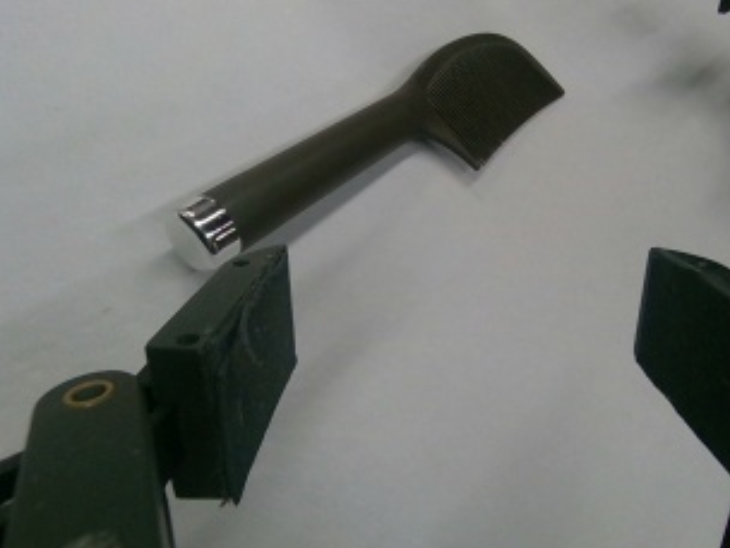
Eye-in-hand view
Checking the comb seen at <385, 130> against pixel <402, 78>, the one with less depth is the comb seen at <385, 130>.
Pixel <421, 236> has a depth from the camera of 18.9 centimeters.
Between pixel <623, 489> and pixel <467, 162>, the lens is nearest to pixel <623, 489>.
The depth of pixel <387, 231> is 18.5 centimeters.
Out of pixel <409, 368> and pixel <229, 18>, closest to the camera is pixel <409, 368>.
